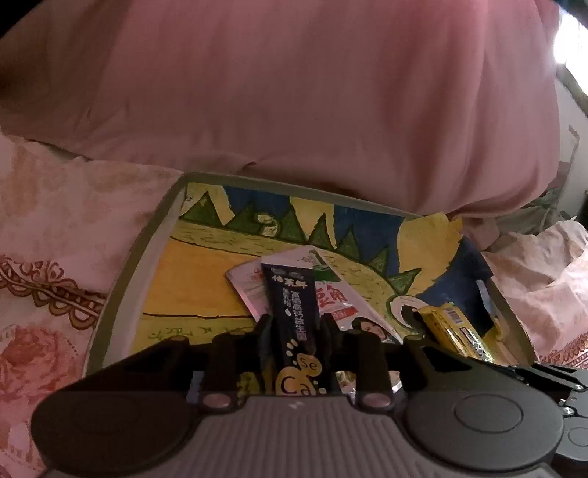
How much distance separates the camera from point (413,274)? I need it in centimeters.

Approximately 29.3 cm

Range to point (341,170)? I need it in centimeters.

Approximately 40.0 cm

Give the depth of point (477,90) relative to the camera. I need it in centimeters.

Approximately 28.6 cm

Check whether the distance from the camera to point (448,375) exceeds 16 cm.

Nope

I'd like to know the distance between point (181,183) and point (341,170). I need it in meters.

Approximately 0.241 m

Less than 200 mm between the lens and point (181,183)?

Nope

